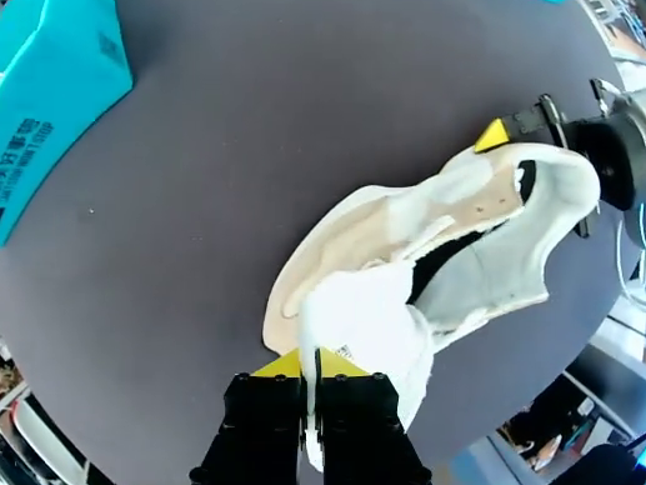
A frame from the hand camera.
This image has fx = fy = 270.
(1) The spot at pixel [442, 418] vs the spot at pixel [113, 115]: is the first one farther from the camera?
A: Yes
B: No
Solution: A
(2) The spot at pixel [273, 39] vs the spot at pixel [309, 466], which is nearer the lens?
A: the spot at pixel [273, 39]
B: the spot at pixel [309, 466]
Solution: A
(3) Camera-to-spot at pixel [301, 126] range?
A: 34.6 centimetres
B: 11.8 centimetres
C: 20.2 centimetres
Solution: C
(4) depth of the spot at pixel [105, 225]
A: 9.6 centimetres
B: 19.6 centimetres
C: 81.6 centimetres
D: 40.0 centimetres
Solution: B
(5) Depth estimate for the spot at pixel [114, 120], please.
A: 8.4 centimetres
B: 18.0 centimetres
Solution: B
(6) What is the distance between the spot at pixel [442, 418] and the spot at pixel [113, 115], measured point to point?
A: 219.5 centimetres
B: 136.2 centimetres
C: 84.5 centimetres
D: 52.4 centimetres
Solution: D
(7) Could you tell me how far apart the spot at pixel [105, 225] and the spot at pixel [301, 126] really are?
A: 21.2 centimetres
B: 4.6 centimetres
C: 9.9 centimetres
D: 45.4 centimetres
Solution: A
